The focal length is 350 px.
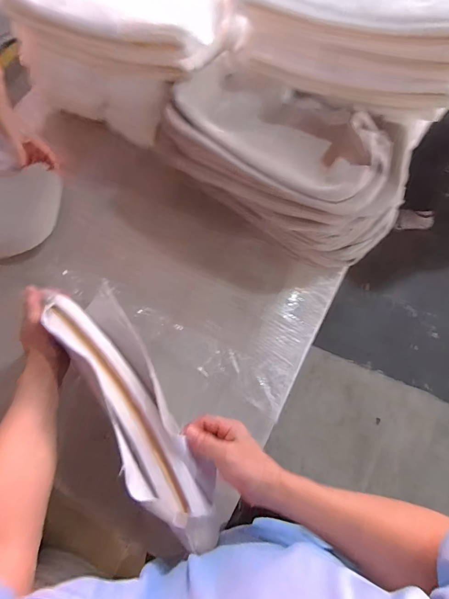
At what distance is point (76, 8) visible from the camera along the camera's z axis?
688mm

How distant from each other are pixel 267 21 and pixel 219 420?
0.744m

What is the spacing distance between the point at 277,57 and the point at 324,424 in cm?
113.8

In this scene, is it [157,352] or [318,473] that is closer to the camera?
[157,352]

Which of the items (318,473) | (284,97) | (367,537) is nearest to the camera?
(367,537)

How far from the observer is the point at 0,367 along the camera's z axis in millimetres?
741

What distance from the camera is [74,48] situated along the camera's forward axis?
0.734 m

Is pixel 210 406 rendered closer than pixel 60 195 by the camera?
Yes

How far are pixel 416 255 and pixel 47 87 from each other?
145.7cm

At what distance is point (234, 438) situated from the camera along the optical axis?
1.511 ft

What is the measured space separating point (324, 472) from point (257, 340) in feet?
2.715

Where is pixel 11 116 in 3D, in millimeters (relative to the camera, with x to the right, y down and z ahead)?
(-531, -455, 872)

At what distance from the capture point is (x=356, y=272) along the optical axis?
62.58 inches

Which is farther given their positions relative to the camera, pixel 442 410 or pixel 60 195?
pixel 442 410

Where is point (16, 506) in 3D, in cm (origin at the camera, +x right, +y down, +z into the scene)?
(-22.8, 22.7, 38.4)

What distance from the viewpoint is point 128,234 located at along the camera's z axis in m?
0.816

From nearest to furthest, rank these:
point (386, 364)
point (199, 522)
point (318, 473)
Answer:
point (199, 522) < point (318, 473) < point (386, 364)

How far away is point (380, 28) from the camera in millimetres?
621

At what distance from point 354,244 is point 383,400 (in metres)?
0.860

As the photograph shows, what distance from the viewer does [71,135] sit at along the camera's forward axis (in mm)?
904

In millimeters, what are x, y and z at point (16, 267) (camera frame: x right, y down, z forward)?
(-452, -69, 761)

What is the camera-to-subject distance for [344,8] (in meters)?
0.625

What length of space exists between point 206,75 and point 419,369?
51.99 inches
